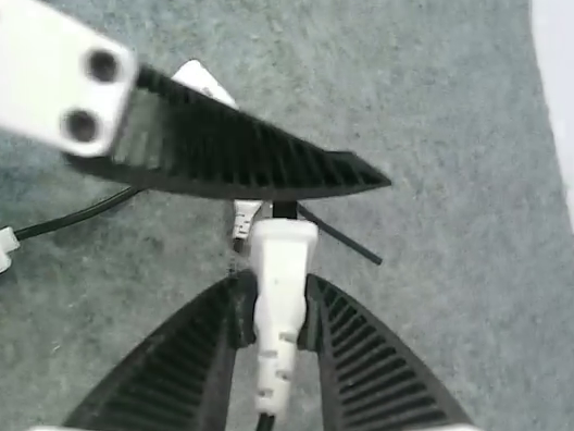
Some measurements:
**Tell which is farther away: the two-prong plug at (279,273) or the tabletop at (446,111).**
The tabletop.

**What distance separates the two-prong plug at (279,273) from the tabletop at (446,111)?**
33.1cm.

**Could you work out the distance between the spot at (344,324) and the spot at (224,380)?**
2.8cm.

